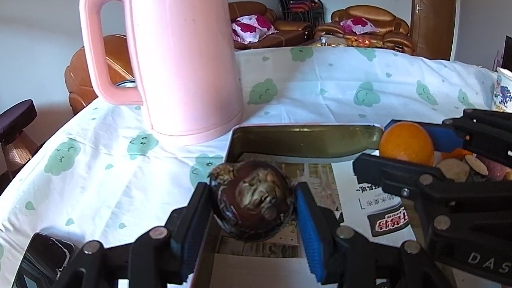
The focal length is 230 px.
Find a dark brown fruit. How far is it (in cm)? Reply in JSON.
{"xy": [253, 198], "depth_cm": 10.0}
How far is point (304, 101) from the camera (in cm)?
35.4
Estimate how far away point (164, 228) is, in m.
0.08
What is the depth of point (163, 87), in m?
0.25
